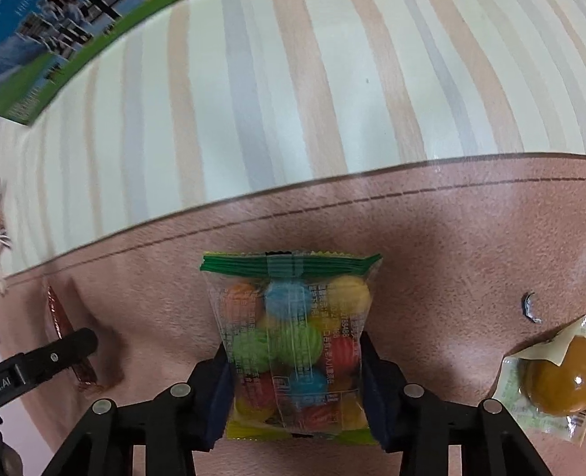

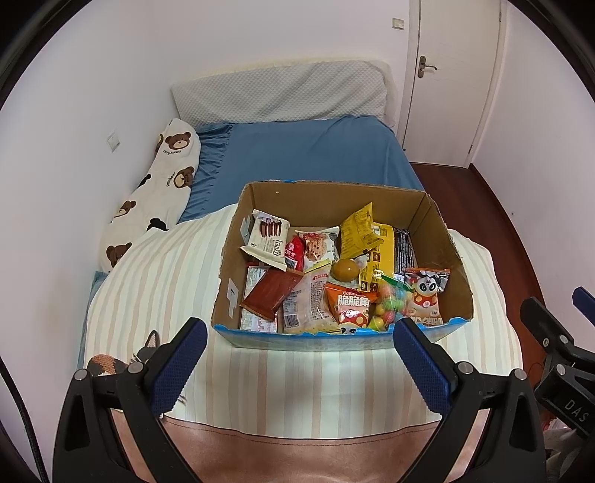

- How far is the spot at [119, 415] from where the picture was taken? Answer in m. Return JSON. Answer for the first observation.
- {"estimate_m": 0.059}
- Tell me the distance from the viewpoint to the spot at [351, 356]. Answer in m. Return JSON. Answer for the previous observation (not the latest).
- {"estimate_m": 0.089}
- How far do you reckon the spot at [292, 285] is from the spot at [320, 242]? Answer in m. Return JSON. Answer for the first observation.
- {"estimate_m": 0.028}
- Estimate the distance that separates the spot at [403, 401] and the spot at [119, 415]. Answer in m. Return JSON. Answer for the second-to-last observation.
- {"estimate_m": 0.087}
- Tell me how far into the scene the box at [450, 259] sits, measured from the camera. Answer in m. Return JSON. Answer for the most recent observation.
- {"estimate_m": 0.301}
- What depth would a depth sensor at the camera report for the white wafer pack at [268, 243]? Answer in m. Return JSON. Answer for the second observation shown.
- {"estimate_m": 0.365}
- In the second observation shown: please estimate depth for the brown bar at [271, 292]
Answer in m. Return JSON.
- {"estimate_m": 0.331}
